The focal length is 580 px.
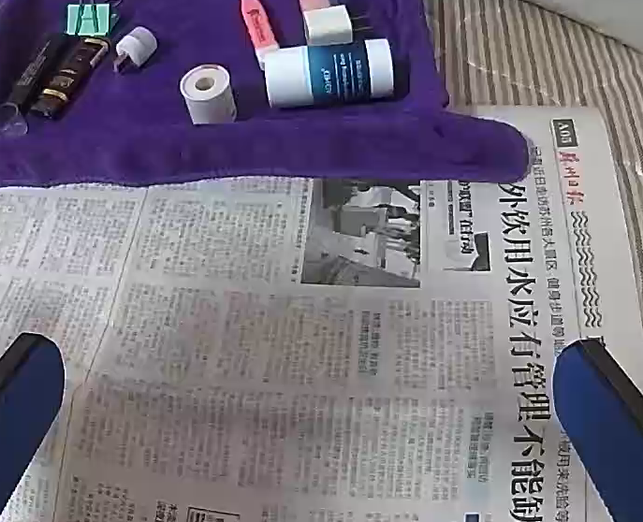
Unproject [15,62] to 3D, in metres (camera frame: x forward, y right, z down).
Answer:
(0.386, -0.242, -0.149)

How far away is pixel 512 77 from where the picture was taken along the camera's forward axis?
1.166 feet

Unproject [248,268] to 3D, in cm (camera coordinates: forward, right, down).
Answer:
(30.1, -3.8, 0.4)

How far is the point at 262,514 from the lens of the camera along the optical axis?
9.33 inches

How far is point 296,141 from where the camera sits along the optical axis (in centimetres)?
30.2

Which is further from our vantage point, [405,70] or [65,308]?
[405,70]

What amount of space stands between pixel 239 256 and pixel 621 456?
0.243 meters

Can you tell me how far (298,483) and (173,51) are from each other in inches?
11.82

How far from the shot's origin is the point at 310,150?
30.6 cm

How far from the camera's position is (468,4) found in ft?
1.294

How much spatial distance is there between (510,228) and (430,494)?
5.67 inches

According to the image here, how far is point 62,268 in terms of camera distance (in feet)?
1.014

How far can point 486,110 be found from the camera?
1.106 ft

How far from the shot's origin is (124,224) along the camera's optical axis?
12.62 inches

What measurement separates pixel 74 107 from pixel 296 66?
6.48 inches

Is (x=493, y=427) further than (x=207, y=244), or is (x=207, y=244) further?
(x=207, y=244)

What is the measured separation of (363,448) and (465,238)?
122 mm

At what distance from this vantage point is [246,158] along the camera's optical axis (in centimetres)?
31.5

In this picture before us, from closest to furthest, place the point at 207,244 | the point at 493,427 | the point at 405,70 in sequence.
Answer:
the point at 493,427, the point at 207,244, the point at 405,70

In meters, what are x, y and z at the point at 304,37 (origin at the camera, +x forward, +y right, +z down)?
(0.376, -0.011, -0.153)

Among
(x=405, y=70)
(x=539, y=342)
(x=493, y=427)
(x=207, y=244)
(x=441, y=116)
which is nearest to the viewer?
(x=493, y=427)

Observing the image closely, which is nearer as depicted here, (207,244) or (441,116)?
(441,116)

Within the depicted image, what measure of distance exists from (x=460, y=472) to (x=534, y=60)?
275 mm
